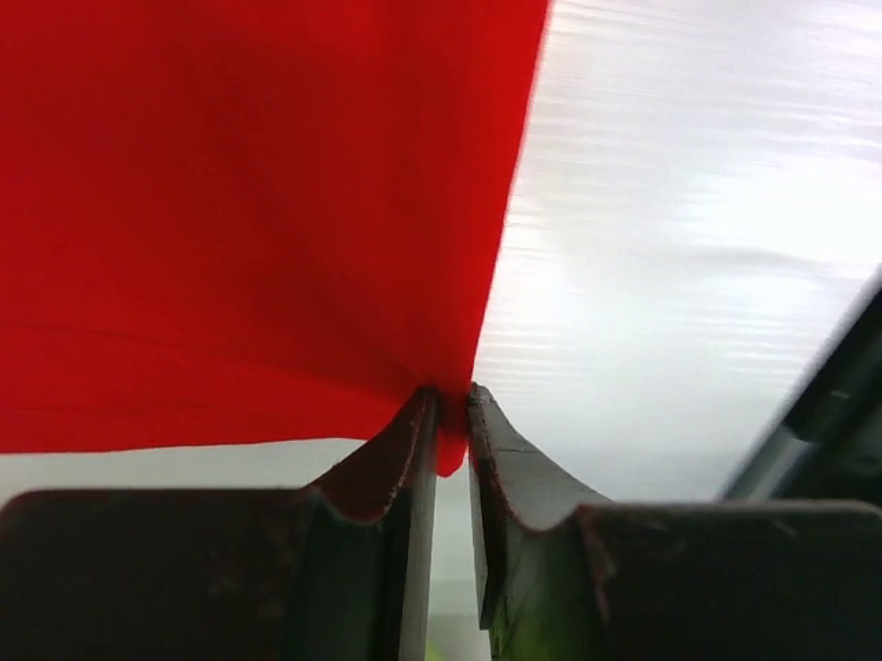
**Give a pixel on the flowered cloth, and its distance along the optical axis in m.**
I'd need a view that shows the flowered cloth, and this one doesn't.

